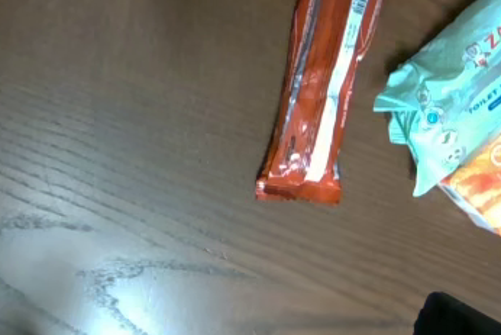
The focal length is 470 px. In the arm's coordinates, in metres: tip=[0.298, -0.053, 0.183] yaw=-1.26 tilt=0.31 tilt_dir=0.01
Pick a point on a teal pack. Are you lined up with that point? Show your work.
Teal pack: at (500, 55)
Spot straight below the gripper: (158, 156)
Error right in the image ≈ 0.184 m
Error up in the image ≈ 0.062 m
Image right, in the arm's axes = (cos(yaw), sin(yaw)) = (cos(-1.26), sin(-1.26)) = (0.306, -0.952)
Image up, in the arm's axes = (-sin(yaw), cos(yaw)) = (0.952, 0.306)
Move = error right × image right + error up × image up = 0.184 × (0.306, -0.952) + 0.062 × (0.952, 0.306) = (0.115, -0.156) m
Target = tip + move = (0.298, -0.053) + (0.115, -0.156) = (0.413, -0.209) m
Length of the move = √(0.115² + (-0.156)²) = 0.194 m
Lined up (within 0.02 m)? 0.194 ≥ 0.02, so no
